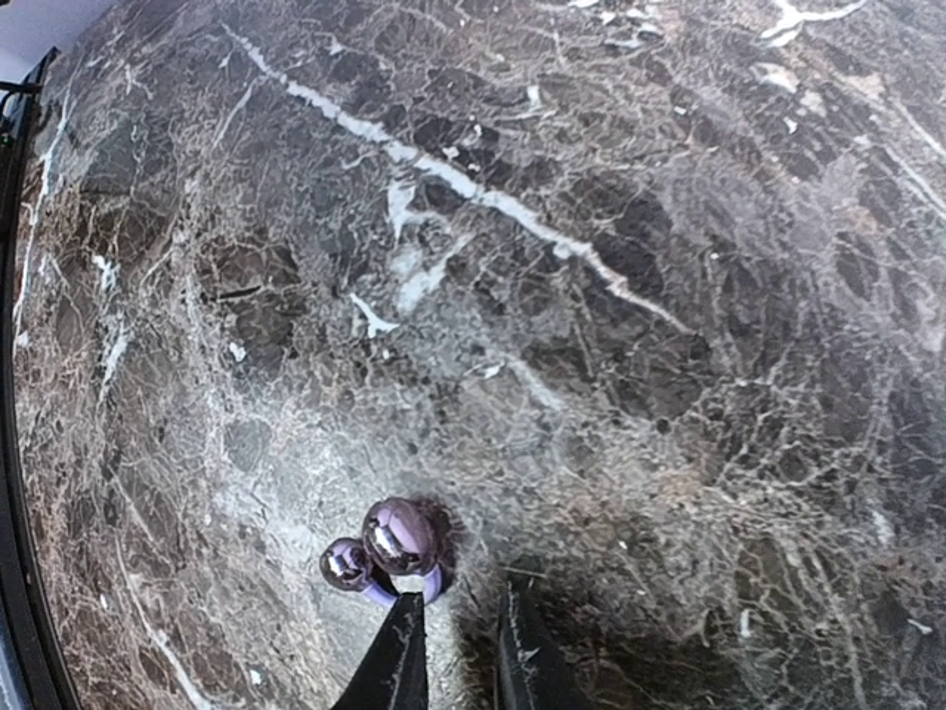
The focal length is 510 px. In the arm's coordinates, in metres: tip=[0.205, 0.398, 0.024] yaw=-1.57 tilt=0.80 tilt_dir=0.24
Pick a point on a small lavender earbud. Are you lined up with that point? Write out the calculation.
Small lavender earbud: at (399, 536)
Where the gripper would land if it went straight down: (475, 603)
Offset right in the image ≈ -0.013 m
Offset up in the image ≈ 0.016 m
Image right, in the arm's axes = (cos(yaw), sin(yaw)) = (cos(-1.57), sin(-1.57)) = (0.001, -1.000)
Image up, in the arm's axes = (-sin(yaw), cos(yaw)) = (1.000, 0.001)
Move = offset right · image right + offset up · image up = -0.013 · (0.001, -1.000) + 0.016 · (1.000, 0.001) = (0.016, 0.013) m
Goal = tip + move = (0.205, 0.398) + (0.016, 0.013) = (0.221, 0.411) m
Length of the move = √(0.016² + 0.013²) = 0.021 m
Lined up (within 0.02 m)? 0.021 ≥ 0.02, so no
